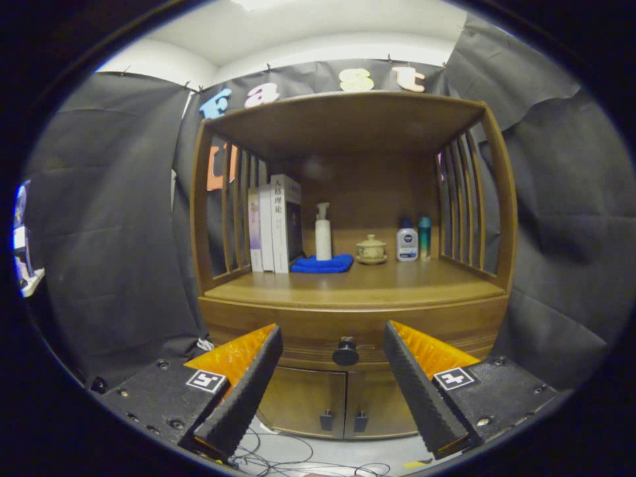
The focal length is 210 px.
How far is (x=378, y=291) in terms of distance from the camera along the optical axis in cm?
32.4

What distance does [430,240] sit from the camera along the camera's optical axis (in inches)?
21.66

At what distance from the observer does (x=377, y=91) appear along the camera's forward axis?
259 mm

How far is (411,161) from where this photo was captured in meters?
0.554

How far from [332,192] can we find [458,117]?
419 millimetres

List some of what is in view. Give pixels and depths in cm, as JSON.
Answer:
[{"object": "countertop stand books", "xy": [274, 225], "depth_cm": 48.0}, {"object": "white pump bottle", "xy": [323, 232], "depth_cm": 57.3}, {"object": "round dark knob", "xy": [345, 352], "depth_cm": 20.9}, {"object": "blue cloth", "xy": [321, 265], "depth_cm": 48.4}, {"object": "brown wooden cabinet", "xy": [354, 318], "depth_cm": 26.4}, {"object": "small lidded cup", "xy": [370, 249], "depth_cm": 52.5}]

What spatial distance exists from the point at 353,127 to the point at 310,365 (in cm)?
52.7

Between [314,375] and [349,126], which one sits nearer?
[314,375]

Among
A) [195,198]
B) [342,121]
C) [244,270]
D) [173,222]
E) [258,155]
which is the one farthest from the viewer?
[173,222]

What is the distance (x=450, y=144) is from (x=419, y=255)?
37.1cm

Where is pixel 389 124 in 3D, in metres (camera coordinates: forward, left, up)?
(0.373, -0.146, 0.281)

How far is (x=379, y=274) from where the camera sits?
0.433 meters

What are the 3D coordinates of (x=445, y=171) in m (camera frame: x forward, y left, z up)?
(0.479, -0.343, 0.212)

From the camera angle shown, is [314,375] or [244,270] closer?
[314,375]

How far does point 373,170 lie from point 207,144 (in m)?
0.451

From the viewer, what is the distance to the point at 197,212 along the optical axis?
32.0 cm

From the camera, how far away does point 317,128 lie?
1.327ft

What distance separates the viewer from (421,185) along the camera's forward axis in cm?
55.4
